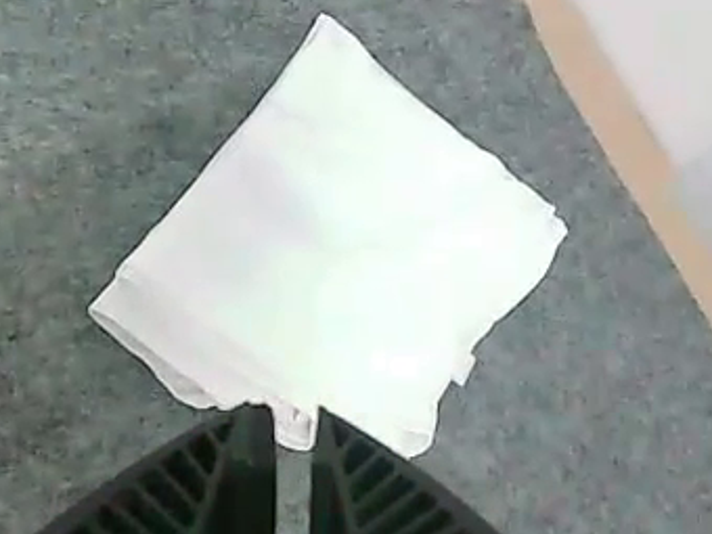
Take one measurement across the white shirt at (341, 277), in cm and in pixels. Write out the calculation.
Actual span ≈ 14.1 cm
Edge pixels: (205, 168), (466, 377)
Span in the image = √((466 - 205)² + (377 - 168)²) = 334 px
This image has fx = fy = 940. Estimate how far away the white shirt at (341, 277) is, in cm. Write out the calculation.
Depth = focal length · actual span / span in the image = 940 · 14.1 / 334 = 39.7 cm
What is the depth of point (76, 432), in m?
0.34
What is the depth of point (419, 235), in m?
0.41
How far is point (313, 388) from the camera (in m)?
0.37
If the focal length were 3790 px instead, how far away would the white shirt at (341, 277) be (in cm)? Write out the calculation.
Depth = focal length · actual span / span in the image = 3790 · 14.1 / 334 = 160.0 cm
